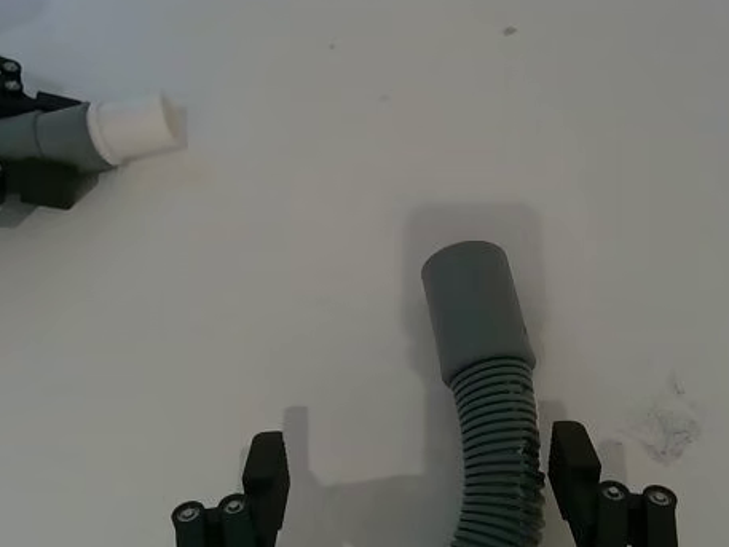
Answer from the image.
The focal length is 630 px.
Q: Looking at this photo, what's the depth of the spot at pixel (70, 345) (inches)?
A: It's roughly 9.5 inches from the lens.
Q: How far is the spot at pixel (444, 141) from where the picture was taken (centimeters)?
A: Close to 25.4 centimeters.
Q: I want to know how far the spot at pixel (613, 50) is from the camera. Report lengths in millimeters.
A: The camera is 261 millimeters from the spot at pixel (613, 50).
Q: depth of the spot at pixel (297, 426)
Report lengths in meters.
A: Somewhere near 0.213 meters.
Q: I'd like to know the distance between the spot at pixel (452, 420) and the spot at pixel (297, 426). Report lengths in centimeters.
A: I get 5.3 centimeters.
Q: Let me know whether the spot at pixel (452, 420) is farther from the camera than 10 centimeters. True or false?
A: True
